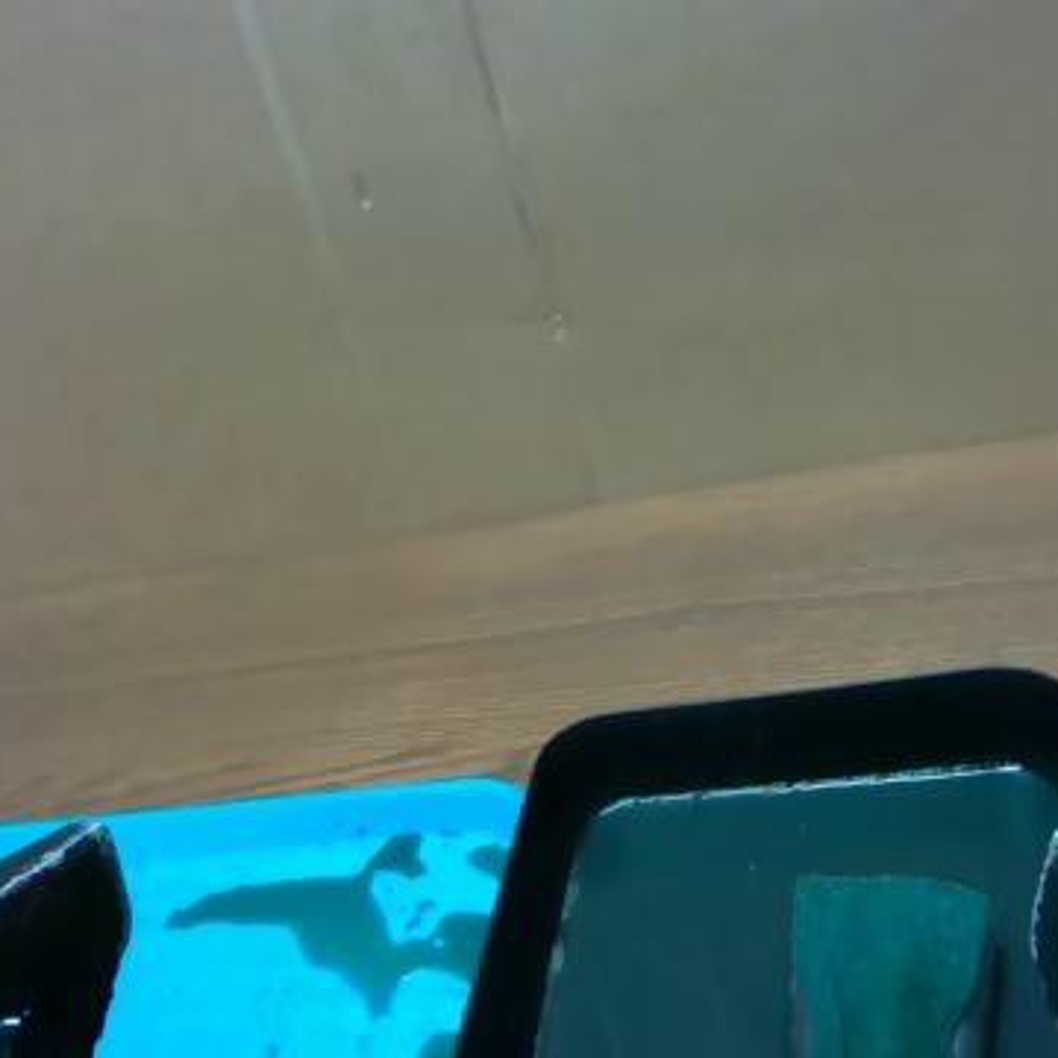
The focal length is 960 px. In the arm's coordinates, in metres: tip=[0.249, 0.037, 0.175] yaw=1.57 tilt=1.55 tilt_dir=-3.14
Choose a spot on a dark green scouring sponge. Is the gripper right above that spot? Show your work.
Dark green scouring sponge: pixel (894, 971)
Spot straight below the gripper: below the image
Offset right in the image ≈ 0.044 m
Offset up in the image ≈ 0.103 m
Image right, in the arm's axes = (cos(yaw), sin(yaw)) = (cos(1.57), sin(1.57)) = (0.001, 1.000)
Image up, in the arm's axes = (-sin(yaw), cos(yaw)) = (-1.000, 0.001)
Move = offset right × image right + offset up × image up = 0.044 × (0.001, 1.000) + 0.103 × (-1.000, 0.001) = (-0.103, 0.044) m
Target = tip + move = (0.249, 0.037) + (-0.103, 0.044) = (0.146, 0.081) m
Distance to move = √((-0.103)² + 0.044²) = 0.112 m
Lined up (within 0.02 m)? 0.112 ≥ 0.02, so no
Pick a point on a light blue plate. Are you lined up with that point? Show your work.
Light blue plate: pixel (312, 897)
Spot straight below the gripper: below the image
Offset right in the image ≈ -0.158 m
Offset up in the image ≈ 0.201 m
Image right, in the arm's axes = (cos(yaw), sin(yaw)) = (cos(1.57), sin(1.57)) = (0.001, 1.000)
Image up, in the arm's axes = (-sin(yaw), cos(yaw)) = (-1.000, 0.001)
Move = offset right × image right + offset up × image up = -0.158 × (0.001, 1.000) + 0.201 × (-1.000, 0.001) = (-0.201, -0.158) m
Target = tip + move = (0.249, 0.037) + (-0.201, -0.158) = (0.048, -0.121) m
Distance to move = √((-0.201)² + (-0.158)²) = 0.256 m
Lined up (within 0.02 m)? 0.256 ≥ 0.02, so no
